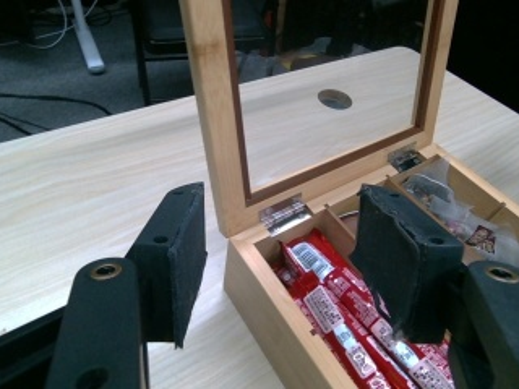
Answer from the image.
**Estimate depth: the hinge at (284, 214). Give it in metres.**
About 0.256 metres

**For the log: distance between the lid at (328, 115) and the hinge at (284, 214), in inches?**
About 3.1 inches

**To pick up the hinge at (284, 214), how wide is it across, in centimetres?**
About 2.0 centimetres

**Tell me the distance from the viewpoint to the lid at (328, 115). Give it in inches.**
About 10.2 inches

